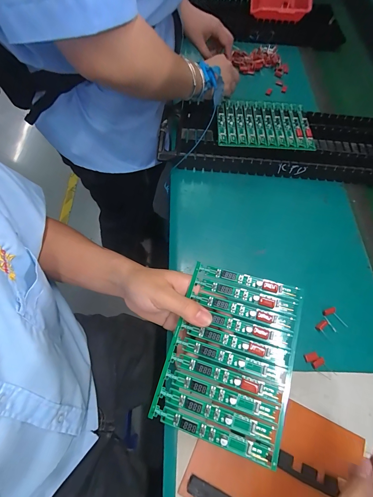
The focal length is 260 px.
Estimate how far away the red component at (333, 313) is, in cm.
34.6
